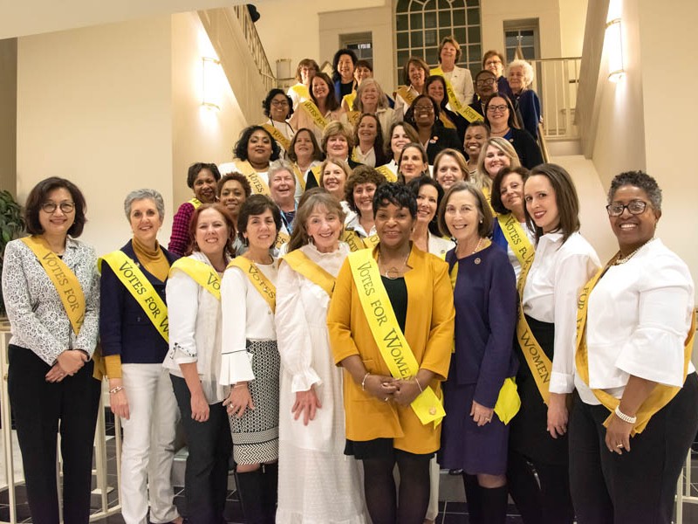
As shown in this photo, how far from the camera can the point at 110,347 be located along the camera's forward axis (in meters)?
2.54

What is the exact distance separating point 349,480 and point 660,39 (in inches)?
165

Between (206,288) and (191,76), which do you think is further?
(191,76)

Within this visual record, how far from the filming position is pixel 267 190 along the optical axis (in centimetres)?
395

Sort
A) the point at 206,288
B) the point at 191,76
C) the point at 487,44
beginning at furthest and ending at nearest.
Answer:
the point at 487,44, the point at 191,76, the point at 206,288

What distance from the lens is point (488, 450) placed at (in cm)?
208

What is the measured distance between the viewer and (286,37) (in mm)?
11148

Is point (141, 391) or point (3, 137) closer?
point (141, 391)

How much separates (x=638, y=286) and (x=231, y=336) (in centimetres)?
149

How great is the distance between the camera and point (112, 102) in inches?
217

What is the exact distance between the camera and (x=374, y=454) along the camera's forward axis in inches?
85.0

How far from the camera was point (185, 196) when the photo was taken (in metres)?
5.79

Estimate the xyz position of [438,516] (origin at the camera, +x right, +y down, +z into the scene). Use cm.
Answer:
(43, 123, 286)

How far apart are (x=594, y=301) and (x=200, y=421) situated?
162 cm

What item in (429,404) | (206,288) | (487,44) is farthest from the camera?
(487,44)

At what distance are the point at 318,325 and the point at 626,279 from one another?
1.18m

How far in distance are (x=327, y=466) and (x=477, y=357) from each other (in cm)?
74

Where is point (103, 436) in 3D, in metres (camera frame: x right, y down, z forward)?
(-1.28, 0.91, 3.07)

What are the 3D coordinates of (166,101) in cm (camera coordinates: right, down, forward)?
(-170, -149, 548)

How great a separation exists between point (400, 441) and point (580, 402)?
0.66 metres

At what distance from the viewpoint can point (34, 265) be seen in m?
2.45

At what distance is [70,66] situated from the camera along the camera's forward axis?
5566 mm
